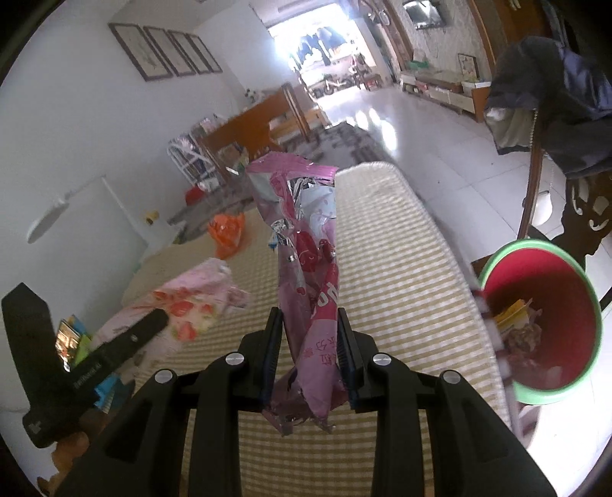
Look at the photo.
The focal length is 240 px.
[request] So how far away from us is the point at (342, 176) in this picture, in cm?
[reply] 44.7 centimeters
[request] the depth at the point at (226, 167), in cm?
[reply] 83.9 centimeters
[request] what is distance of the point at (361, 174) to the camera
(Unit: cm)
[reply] 42.2 centimeters
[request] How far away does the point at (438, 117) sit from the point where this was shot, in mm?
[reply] 1960 millimeters
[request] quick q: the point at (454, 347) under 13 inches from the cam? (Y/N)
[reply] Y
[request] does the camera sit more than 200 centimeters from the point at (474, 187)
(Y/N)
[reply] N
